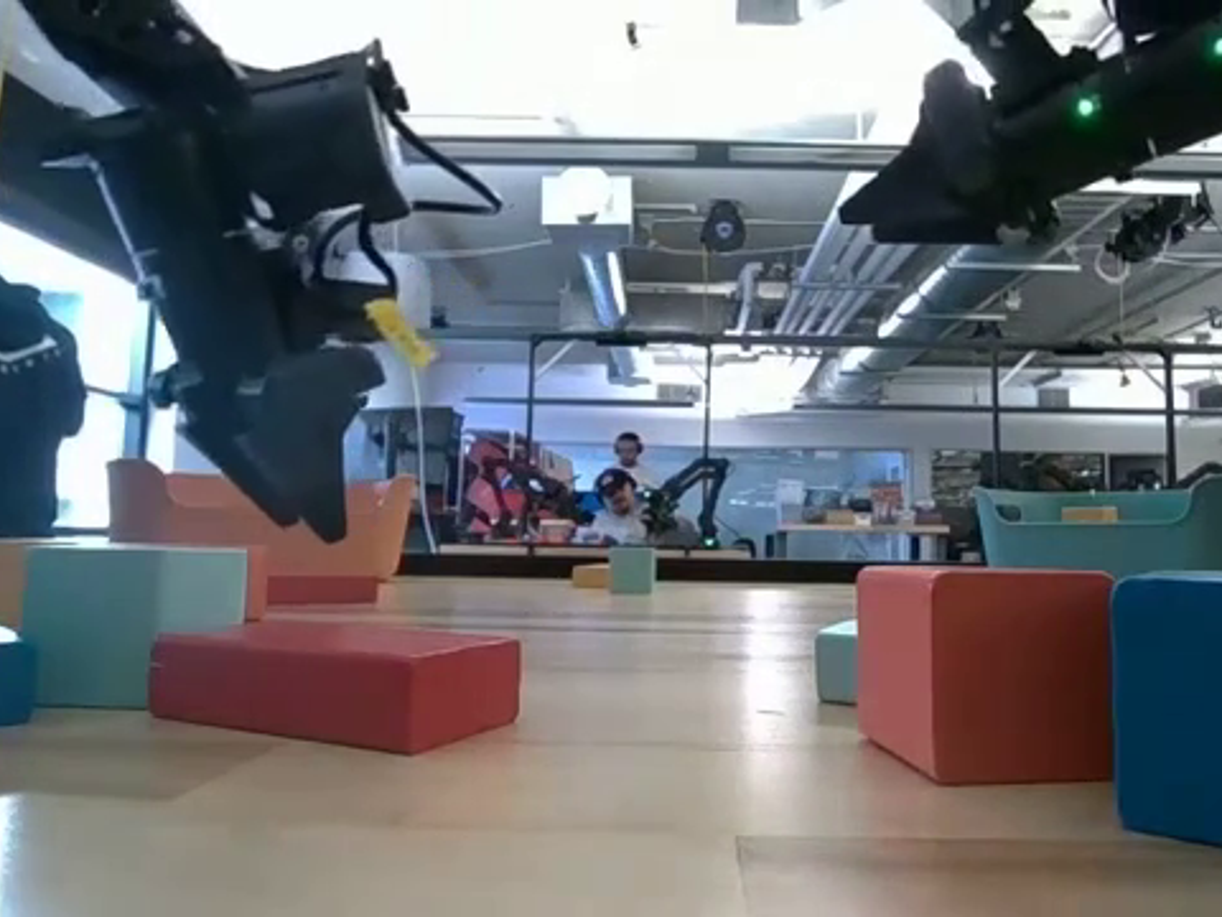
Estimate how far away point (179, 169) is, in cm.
36.8
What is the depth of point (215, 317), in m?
0.386
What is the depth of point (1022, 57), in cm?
42.3
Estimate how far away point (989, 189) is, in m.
0.405
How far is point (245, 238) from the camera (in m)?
0.393
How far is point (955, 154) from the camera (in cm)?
38.3
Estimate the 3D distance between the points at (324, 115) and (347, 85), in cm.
1.8
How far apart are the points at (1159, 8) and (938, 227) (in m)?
0.149
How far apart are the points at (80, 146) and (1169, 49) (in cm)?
49.9
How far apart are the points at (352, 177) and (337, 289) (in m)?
0.067
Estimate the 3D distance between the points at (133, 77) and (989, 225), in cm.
44.8
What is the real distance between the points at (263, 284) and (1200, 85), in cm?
45.1
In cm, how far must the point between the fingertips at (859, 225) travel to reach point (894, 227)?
2.7
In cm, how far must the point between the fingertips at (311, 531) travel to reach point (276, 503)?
3.1
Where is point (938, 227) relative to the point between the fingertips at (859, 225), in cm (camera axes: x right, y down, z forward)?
4.8, 0.2, 0.0
